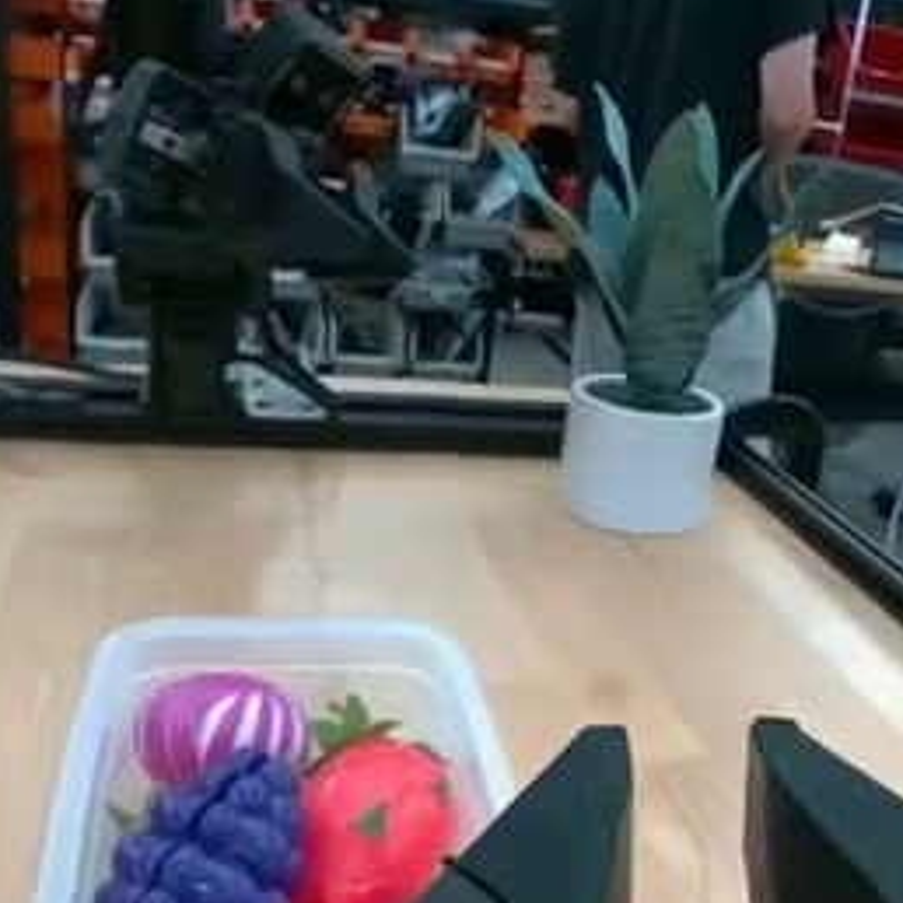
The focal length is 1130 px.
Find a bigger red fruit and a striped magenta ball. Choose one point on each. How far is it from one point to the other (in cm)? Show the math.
Bigger red fruit: at (379, 796), depth ≈ 32.3 cm
Striped magenta ball: at (215, 712), depth ≈ 35.2 cm
Offset in the image plane ≈ 6.0 cm
Depth offset = 35.2 − 32.3 = 2.9 cm
Total distance = √(offset in the image plane² + depth offset²) = √(6.0² + 2.9²) = 6.7 cm
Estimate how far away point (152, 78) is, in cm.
48.1
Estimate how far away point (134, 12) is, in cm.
55.0
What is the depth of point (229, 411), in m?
0.725
